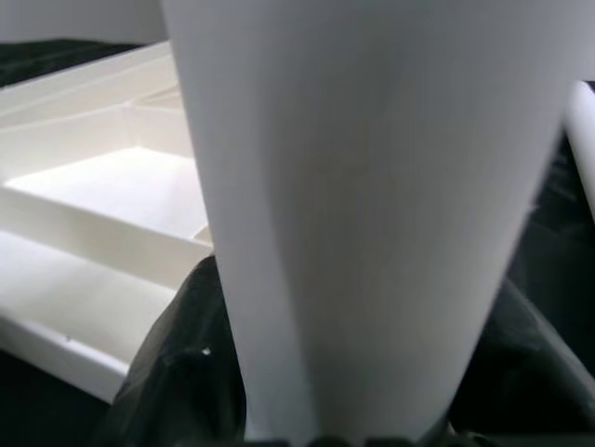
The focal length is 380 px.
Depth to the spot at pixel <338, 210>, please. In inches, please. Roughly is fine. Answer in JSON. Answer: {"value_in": 2}
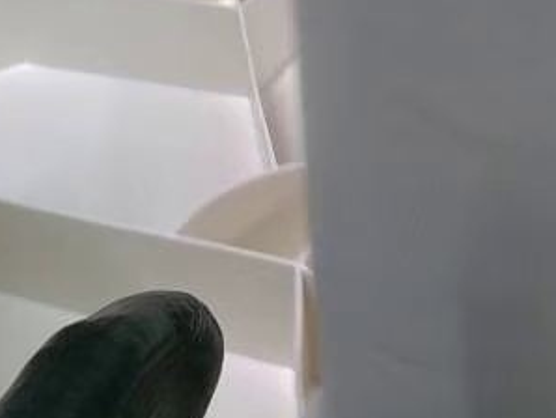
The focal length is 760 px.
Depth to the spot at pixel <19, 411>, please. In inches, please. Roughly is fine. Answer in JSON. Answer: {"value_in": 3}
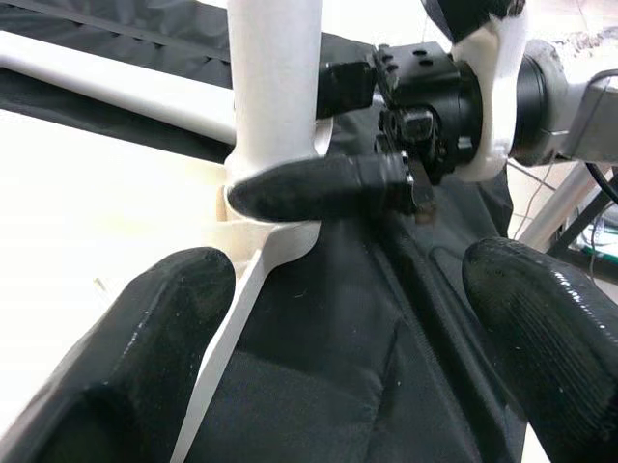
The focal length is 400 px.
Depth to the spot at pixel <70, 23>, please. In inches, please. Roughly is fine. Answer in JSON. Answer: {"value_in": 14}
